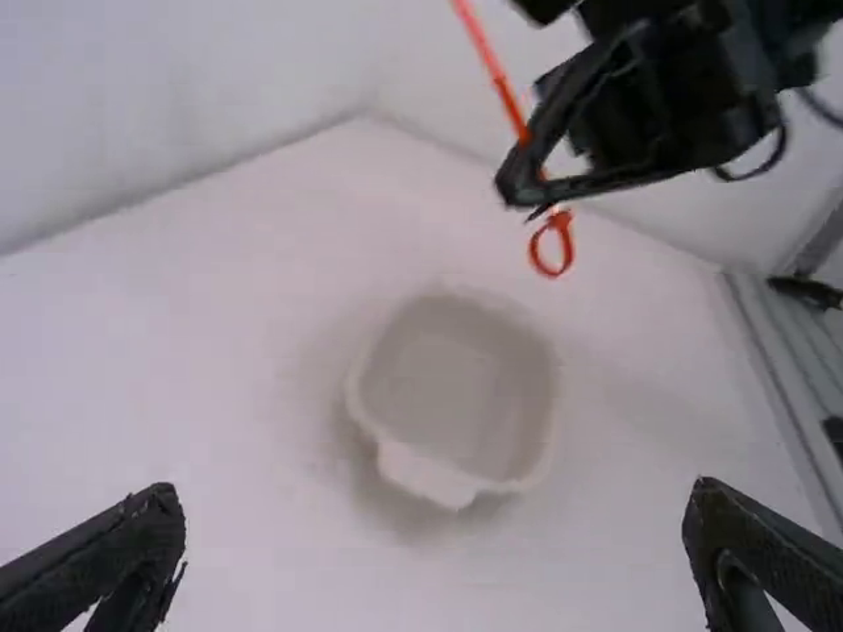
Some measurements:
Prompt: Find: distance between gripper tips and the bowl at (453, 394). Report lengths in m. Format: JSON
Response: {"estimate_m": 0.313}

